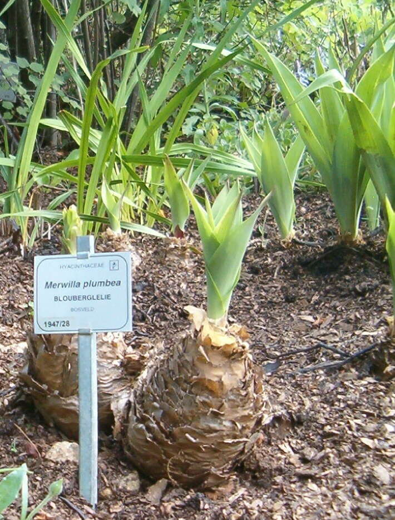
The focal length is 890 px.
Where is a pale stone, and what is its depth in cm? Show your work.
Position in the image: (63, 452)
Edge pixels: (46, 453), (78, 451)
Size in the image = sqrt((78 - 46)^2 + (453 - 451)^2) = 32 px
True size: about 3.5 cm
Distance = focal length * true size / size in the image = 890 * 3.5 / 32 = 97.3 cm
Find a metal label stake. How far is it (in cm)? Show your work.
Position in the image: (88, 398)
Edge pixels: (85, 238), (92, 505)
Size in the image = sqrt((92 - 85)^2 + (505 - 238)^2) = 267 px
True size: about 27.7 cm
Distance = focal length * true size / size in the image = 890 * 27.7 / 267 = 92.3 cm
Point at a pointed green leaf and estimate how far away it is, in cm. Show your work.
Position in the image: (176, 196)
Edge pixels: (167, 155), (183, 230)
Size in the image = sqrt((183 - 167)^2 + (230 - 155)^2) = 77 px
True size: about 12.1 cm
Distance = focal length * true size / size in the image = 890 * 12.1 / 77 = 139.9 cm
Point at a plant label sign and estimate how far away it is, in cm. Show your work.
Position in the image: (83, 293)
Edge pixels: (34, 298), (131, 288)
Size in the image = sqrt((131 - 34)^2 + (298 - 288)^2) = 98 px
True size: about 10.1 cm
Distance = focal length * true size / size in the image = 890 * 10.1 / 98 = 91.7 cm
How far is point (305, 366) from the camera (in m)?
1.158
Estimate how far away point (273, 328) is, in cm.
128.3
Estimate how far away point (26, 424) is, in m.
1.036
